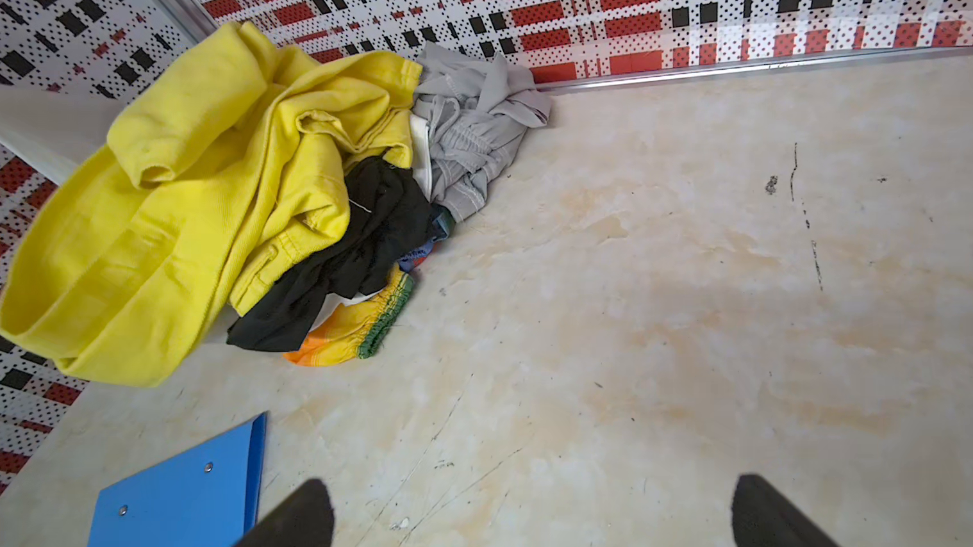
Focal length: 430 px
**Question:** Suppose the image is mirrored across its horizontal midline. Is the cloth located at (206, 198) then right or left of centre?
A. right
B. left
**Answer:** B

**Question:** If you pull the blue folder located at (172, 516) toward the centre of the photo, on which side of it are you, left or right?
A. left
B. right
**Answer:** B

